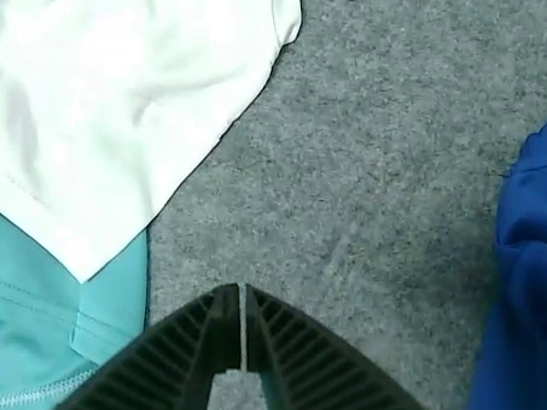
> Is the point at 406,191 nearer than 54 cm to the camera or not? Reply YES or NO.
YES
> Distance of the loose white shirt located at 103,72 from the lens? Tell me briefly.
Its depth is about 27.7 cm.
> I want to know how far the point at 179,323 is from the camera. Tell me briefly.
11.5 cm.
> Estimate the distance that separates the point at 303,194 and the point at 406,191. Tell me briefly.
Approximately 5.3 cm.
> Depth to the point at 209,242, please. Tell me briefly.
About 28.0 cm.
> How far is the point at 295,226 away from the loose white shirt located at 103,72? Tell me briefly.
Somewhere around 12.5 cm.
